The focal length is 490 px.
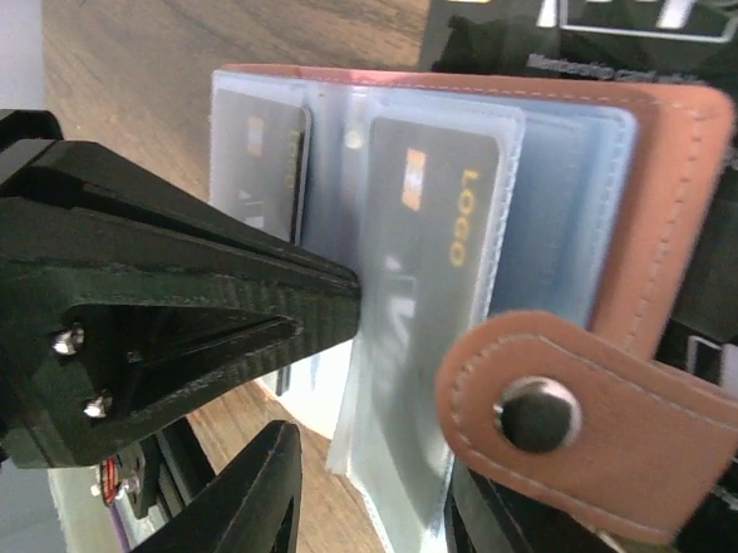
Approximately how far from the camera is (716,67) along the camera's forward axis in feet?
0.221

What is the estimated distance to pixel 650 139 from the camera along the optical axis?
2.64 inches

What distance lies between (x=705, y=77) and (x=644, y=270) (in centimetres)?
2.8

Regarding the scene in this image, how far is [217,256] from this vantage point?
10.4cm

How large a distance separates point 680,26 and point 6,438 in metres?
0.152

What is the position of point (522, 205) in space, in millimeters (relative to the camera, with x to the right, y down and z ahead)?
(25, -12, 80)

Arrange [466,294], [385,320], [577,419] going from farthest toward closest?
1. [385,320]
2. [466,294]
3. [577,419]

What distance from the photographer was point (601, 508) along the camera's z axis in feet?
0.202

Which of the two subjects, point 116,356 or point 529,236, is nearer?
point 529,236

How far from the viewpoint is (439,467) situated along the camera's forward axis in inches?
3.45

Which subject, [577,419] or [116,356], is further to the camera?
[116,356]

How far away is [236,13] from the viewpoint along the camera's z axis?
0.165 meters

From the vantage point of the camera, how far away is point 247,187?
0.478 ft

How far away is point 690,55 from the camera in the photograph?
6.9 centimetres

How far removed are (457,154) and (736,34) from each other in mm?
40

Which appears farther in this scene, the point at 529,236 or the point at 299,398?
the point at 299,398

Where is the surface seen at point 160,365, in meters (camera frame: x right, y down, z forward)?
(-0.055, 0.023, 0.128)

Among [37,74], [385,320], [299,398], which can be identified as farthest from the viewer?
[37,74]

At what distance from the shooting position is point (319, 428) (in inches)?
5.82

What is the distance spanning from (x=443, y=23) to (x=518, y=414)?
8.1cm

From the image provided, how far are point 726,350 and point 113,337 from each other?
12.4cm

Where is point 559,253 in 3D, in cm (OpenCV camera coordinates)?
(2.9, -0.4, 7.6)

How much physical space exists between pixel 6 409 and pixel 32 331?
0.081 feet
